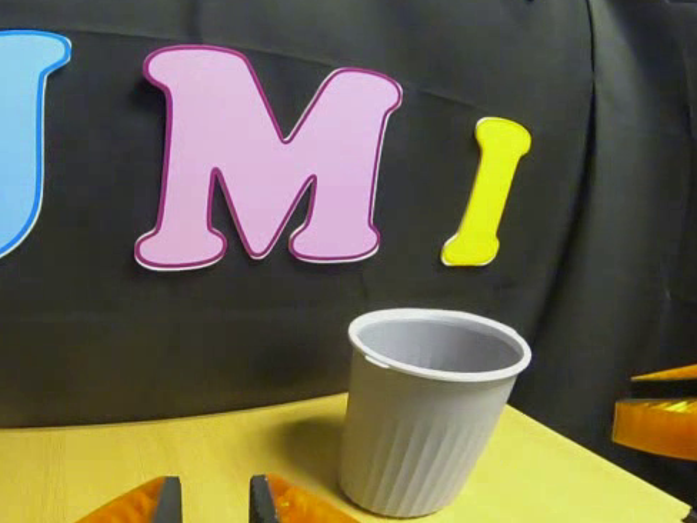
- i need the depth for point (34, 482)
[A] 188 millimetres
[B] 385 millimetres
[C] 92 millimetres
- B
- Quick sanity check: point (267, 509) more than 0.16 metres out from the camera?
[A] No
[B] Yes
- A
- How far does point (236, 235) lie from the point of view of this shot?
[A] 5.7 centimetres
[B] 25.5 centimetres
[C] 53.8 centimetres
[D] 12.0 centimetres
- C
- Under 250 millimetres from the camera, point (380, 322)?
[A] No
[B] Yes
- A
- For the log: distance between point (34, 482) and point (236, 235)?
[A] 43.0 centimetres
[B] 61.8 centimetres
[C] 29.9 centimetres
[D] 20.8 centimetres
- A
